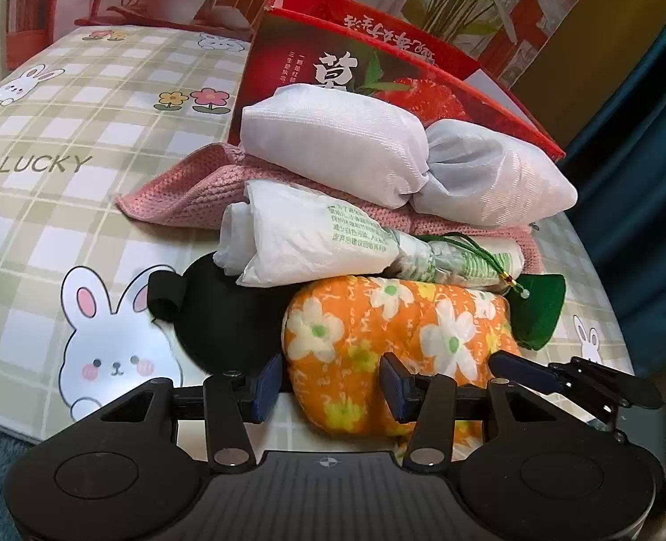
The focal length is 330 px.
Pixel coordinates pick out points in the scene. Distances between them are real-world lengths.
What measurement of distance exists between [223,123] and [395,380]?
265mm

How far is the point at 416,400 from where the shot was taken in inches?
3.81

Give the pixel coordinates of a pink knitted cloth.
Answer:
(184, 194)

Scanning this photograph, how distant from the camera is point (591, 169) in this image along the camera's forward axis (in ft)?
2.05

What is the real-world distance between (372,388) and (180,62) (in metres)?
0.41

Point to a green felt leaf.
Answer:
(540, 314)

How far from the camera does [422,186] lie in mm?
195

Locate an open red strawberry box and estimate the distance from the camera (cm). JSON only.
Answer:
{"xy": [380, 65], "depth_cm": 19.4}

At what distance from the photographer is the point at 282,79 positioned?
0.654 ft

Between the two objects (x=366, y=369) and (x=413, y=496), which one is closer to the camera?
(x=413, y=496)

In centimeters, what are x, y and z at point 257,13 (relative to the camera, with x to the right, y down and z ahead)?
(-14.0, -48.4, 46.6)

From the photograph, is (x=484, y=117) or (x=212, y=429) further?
(x=484, y=117)

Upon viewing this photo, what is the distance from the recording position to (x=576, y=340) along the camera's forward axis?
300 mm

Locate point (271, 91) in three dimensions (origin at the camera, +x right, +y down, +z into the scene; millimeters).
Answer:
(-44, -127, 206)

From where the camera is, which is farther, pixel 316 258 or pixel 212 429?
pixel 316 258

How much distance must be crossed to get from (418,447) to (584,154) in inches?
35.92

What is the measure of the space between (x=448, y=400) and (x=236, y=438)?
56mm

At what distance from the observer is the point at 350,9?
312 mm

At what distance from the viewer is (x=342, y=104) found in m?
0.17

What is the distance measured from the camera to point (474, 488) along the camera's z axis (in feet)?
0.15
